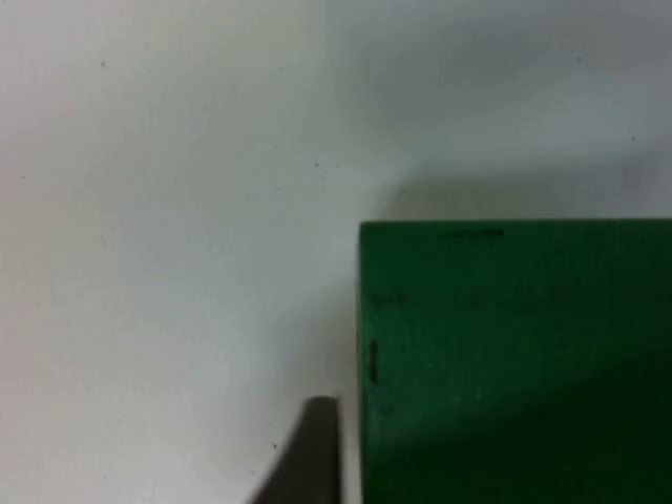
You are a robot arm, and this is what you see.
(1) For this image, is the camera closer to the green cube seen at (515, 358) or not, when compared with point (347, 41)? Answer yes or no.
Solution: Yes.
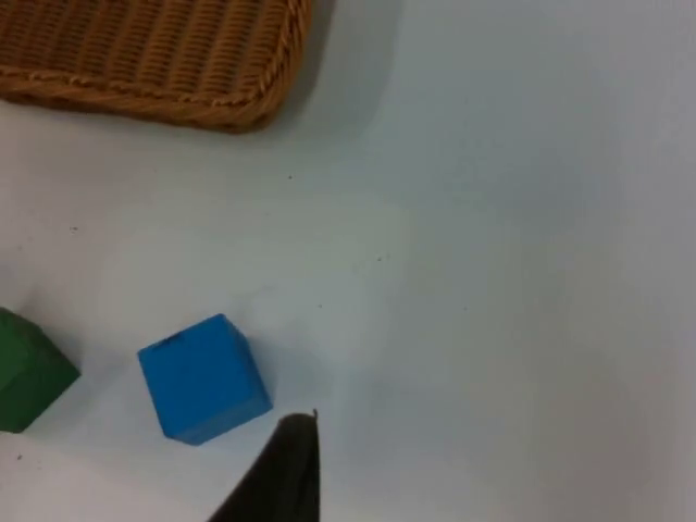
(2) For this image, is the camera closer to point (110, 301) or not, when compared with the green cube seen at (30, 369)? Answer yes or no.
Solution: No.
